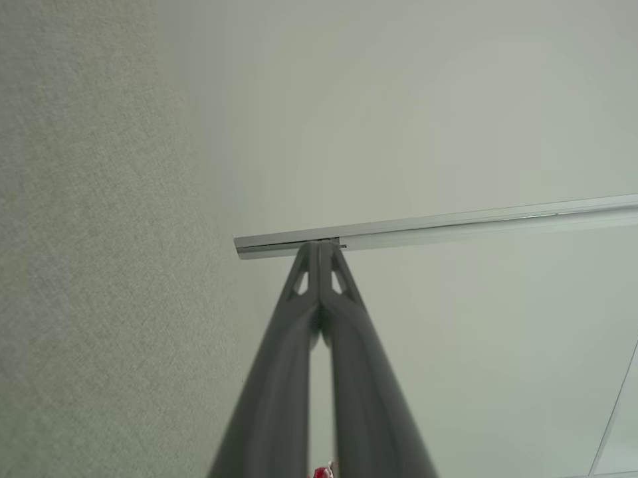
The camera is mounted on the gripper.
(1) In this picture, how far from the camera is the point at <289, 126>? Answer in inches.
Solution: About 26.0 inches
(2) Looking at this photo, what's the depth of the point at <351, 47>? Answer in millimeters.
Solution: About 586 millimeters
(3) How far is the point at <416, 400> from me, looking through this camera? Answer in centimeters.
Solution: About 97.4 centimeters
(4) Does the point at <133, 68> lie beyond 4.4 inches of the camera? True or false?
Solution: True
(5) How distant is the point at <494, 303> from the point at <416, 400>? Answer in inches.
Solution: About 15.5 inches
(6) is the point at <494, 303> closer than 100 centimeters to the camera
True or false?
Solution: True
